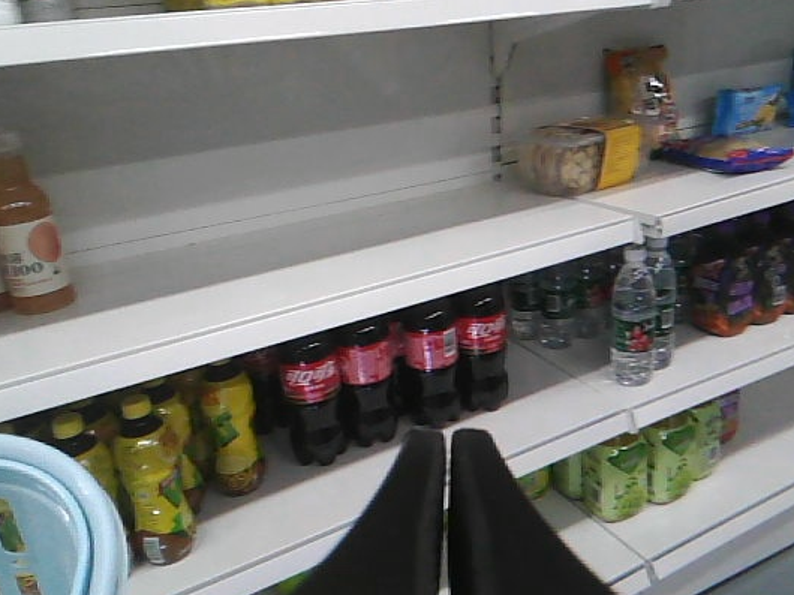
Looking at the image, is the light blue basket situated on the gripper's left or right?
Left.
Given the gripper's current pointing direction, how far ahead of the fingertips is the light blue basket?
11.1 cm.
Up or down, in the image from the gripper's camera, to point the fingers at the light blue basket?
Down.
